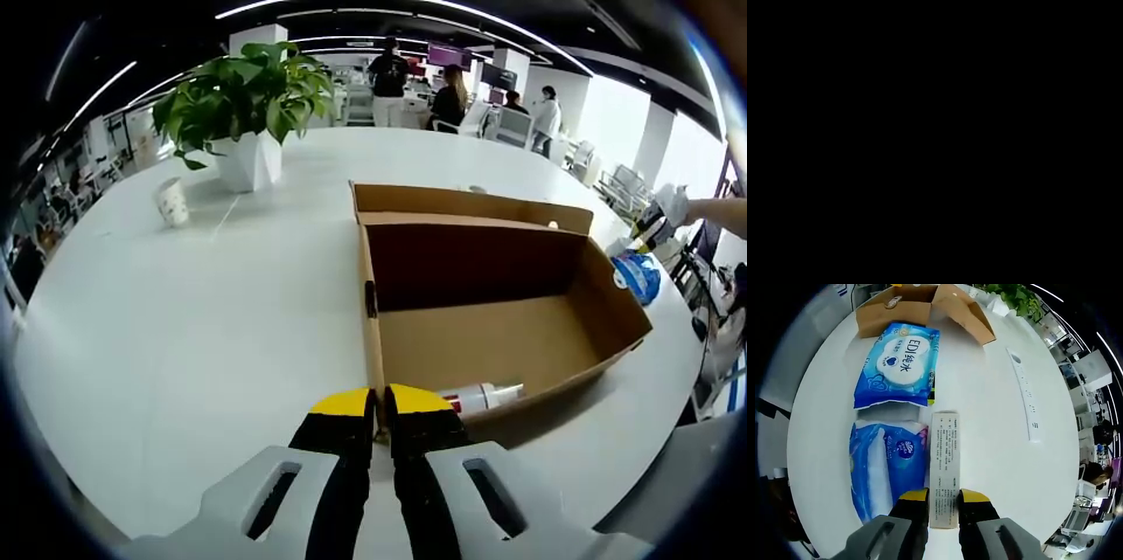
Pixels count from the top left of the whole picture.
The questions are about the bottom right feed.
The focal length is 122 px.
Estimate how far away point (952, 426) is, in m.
0.119
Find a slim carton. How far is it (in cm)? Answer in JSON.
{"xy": [944, 468], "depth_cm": 11.1}
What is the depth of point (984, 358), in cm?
23.1
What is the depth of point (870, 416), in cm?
15.2
